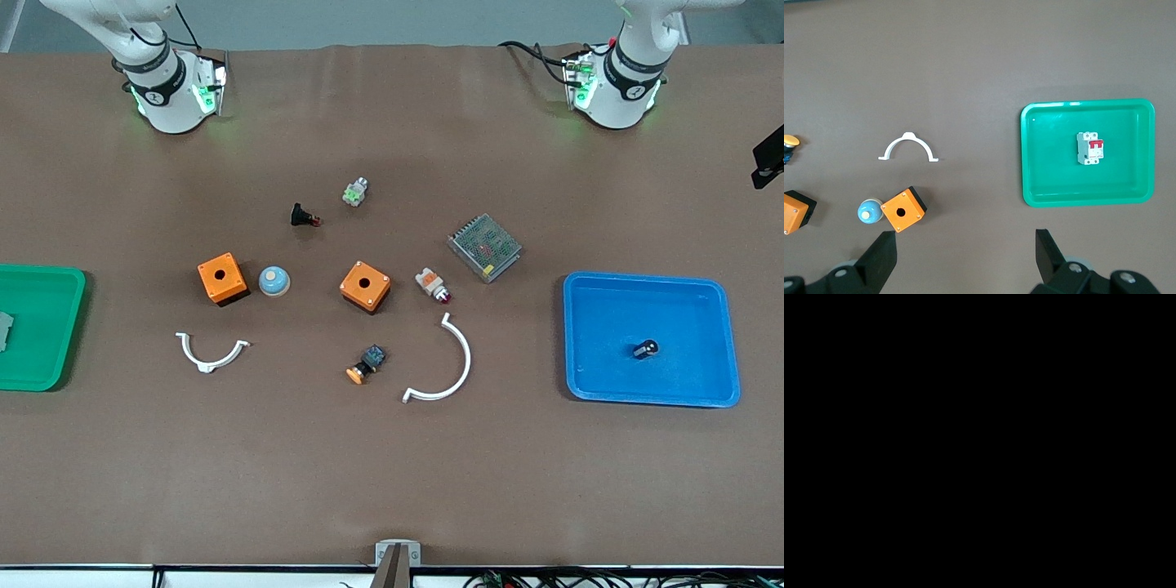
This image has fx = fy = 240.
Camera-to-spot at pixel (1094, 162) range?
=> 56.2 cm
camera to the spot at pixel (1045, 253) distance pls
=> 12.3 cm
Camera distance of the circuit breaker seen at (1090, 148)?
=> 55.0 cm
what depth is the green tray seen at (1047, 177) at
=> 62.0 cm
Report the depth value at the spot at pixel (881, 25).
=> 59.1 cm
